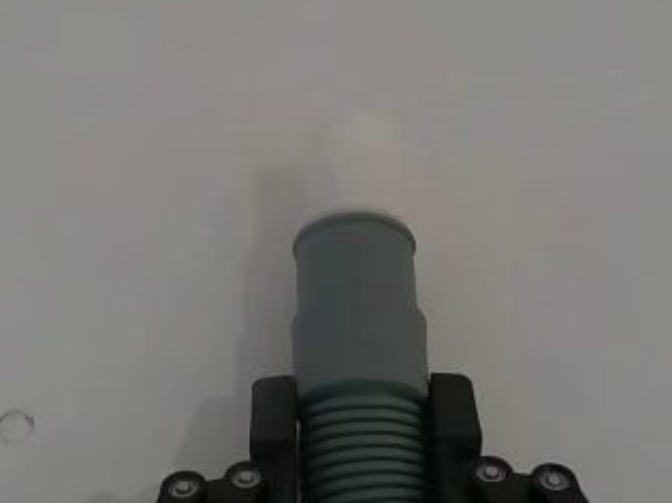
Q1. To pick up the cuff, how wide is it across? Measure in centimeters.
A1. 2.5 centimeters

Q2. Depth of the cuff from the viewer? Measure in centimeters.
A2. 17.2 centimeters

